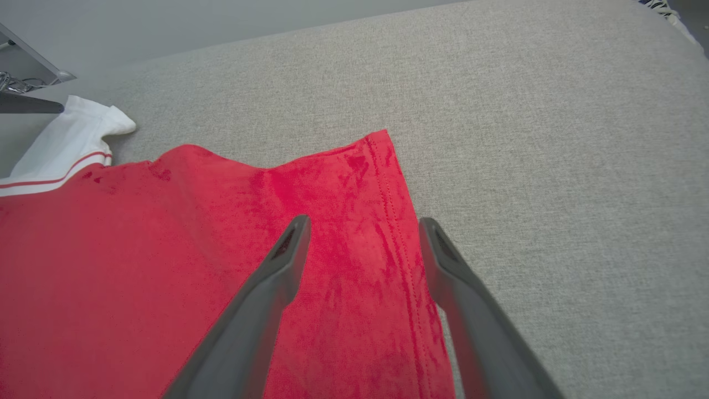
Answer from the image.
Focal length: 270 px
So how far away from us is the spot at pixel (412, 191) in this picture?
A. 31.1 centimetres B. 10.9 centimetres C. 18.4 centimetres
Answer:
C.
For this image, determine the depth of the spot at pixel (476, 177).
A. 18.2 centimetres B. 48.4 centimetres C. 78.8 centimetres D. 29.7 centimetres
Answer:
A.
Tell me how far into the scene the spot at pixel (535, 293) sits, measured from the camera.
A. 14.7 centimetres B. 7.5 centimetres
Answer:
A.
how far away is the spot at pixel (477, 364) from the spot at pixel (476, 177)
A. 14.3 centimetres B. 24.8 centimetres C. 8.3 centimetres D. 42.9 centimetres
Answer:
A.
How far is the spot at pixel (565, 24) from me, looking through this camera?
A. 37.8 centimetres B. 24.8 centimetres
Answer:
B.
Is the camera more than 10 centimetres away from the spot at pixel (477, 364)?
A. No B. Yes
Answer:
A.
